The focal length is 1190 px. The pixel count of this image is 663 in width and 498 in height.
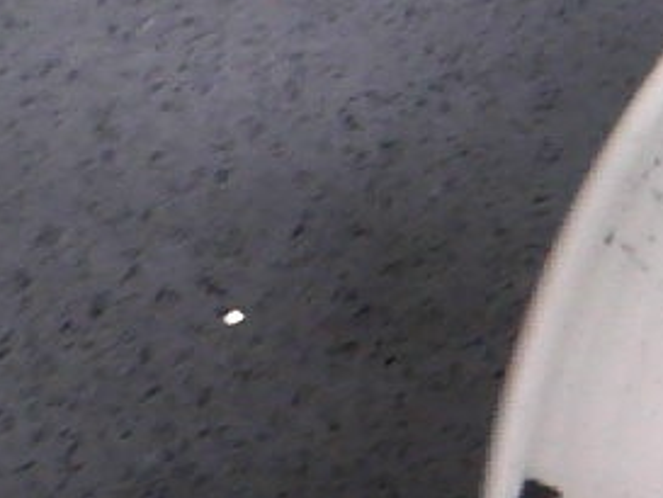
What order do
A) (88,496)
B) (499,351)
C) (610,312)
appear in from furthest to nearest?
(499,351), (88,496), (610,312)

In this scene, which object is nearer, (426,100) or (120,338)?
(120,338)

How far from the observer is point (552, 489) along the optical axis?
12.9 centimetres

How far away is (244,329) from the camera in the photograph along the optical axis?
0.263 m

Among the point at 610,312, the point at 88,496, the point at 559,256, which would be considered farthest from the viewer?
the point at 88,496

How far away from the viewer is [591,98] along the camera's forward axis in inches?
11.50

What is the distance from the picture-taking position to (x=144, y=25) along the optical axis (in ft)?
0.912

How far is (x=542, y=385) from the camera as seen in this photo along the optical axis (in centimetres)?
14.0

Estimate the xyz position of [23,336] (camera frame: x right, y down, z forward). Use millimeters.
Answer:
(-63, 18, 255)

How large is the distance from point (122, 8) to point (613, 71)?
11.8 cm

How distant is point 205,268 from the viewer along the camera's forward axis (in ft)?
0.870

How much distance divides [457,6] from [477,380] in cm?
9.3

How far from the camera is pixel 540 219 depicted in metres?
0.281

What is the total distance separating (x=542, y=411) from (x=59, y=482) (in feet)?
0.451

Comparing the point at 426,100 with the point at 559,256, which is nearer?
the point at 559,256

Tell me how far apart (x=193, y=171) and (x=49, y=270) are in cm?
3.7

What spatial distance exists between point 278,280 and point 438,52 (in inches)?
2.74

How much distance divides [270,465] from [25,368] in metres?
0.053

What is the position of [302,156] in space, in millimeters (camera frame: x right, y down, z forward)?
(-6, -21, 276)

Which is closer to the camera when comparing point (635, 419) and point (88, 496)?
point (635, 419)

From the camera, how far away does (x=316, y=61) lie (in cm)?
28.3

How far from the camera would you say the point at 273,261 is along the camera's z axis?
10.55 inches

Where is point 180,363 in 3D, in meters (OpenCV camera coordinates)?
(-0.032, 0.024, 0.258)
